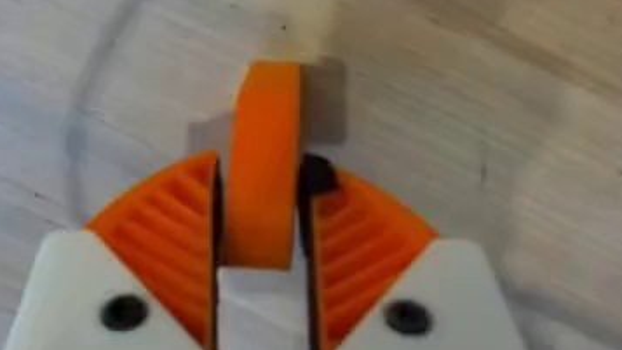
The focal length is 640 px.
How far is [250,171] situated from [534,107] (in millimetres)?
121

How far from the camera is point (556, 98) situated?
0.245 metres

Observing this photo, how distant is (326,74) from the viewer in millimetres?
241

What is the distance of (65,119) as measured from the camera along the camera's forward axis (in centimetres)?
24.8

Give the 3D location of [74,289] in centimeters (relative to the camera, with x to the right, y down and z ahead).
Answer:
(-5.3, 2.6, 14.0)

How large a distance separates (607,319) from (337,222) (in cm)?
16.2

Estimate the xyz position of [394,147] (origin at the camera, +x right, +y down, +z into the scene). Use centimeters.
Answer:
(3.2, -1.1, 25.2)

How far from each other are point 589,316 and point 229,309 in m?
0.151

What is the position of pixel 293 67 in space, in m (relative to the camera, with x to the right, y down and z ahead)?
(-0.006, -0.039, 0.226)

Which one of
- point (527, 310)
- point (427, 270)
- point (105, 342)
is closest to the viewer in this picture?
point (105, 342)

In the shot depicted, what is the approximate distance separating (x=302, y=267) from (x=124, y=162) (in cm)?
8.6

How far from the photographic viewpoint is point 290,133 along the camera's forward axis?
18.8cm

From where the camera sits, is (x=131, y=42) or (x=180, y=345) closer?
(x=180, y=345)

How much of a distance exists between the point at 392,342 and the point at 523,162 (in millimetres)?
139

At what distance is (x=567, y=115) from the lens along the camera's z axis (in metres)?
0.247

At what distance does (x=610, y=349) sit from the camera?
0.933 ft

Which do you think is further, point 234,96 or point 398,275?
point 234,96

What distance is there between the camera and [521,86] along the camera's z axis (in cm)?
24.3

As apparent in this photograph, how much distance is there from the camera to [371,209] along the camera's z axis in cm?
17.9

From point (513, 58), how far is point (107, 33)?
0.497 ft

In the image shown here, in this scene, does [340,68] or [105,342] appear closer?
[105,342]

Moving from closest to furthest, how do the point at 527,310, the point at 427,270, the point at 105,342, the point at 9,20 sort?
1. the point at 105,342
2. the point at 427,270
3. the point at 9,20
4. the point at 527,310

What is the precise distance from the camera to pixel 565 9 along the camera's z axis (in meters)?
0.233
